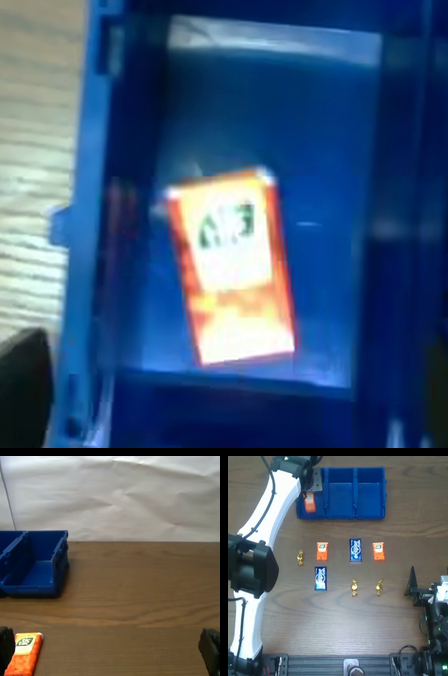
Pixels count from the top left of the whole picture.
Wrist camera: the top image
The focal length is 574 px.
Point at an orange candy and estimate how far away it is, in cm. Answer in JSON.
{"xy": [235, 291], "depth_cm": 17.9}
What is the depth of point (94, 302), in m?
0.13
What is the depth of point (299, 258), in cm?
21.4
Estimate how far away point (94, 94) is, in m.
0.13
